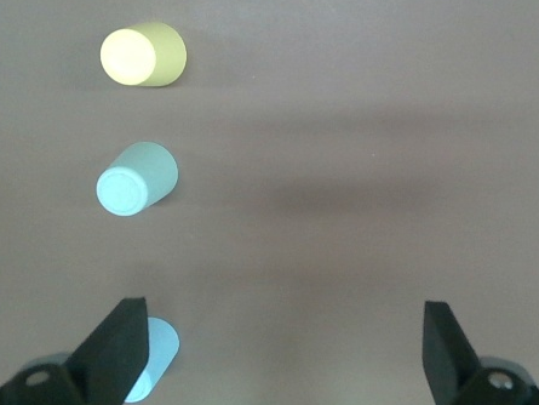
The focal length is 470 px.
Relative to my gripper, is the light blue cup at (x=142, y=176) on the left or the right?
left
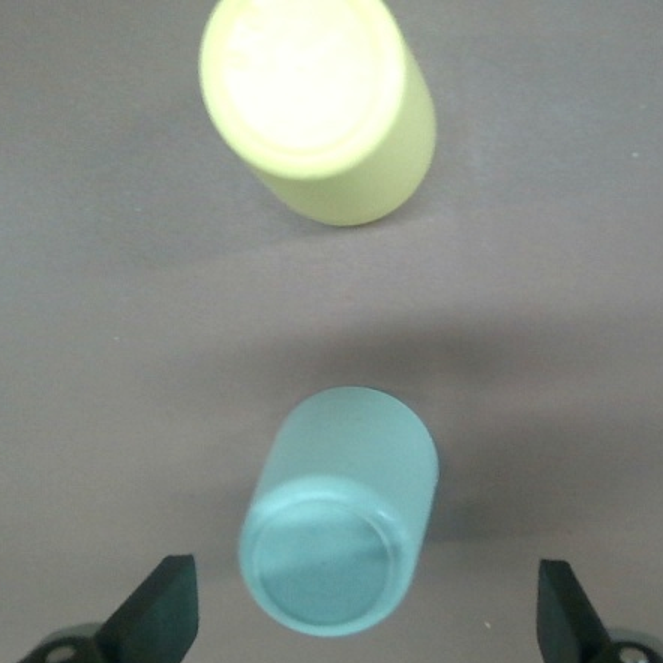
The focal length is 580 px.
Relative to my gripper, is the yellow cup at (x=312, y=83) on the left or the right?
left
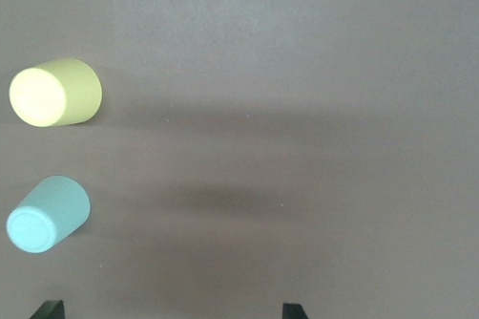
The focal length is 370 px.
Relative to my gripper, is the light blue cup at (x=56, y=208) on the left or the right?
left
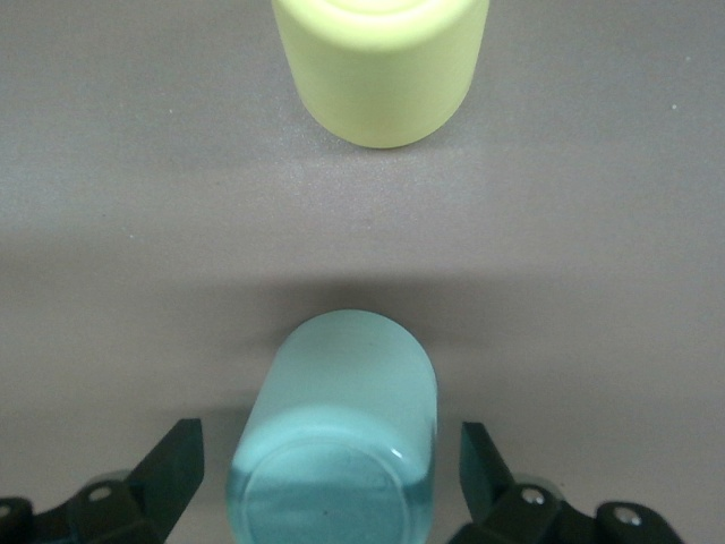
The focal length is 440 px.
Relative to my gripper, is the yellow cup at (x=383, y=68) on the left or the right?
right
